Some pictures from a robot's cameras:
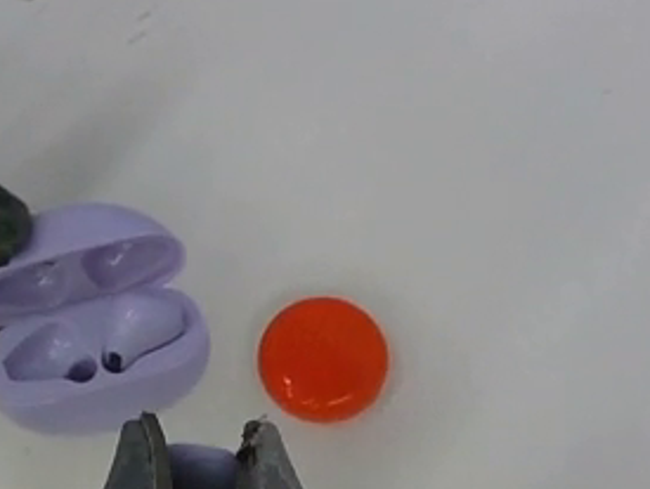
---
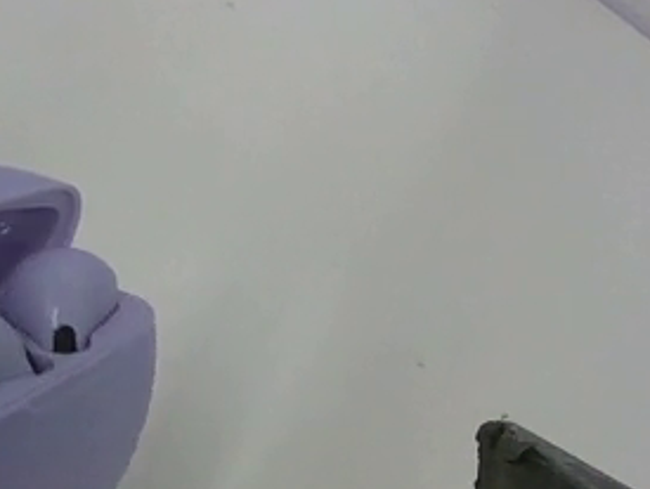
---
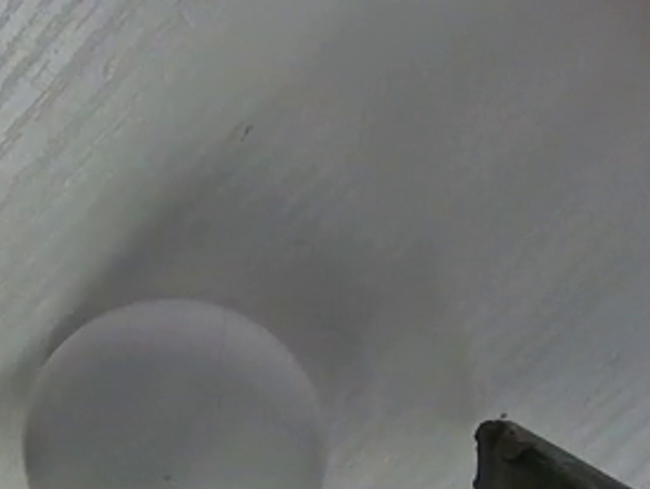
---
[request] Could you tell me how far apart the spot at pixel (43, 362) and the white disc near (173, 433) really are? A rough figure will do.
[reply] 3 cm
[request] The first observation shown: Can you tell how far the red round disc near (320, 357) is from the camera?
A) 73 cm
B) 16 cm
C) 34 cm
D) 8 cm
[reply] C) 34 cm
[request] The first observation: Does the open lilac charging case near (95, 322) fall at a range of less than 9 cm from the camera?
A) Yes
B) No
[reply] B) No
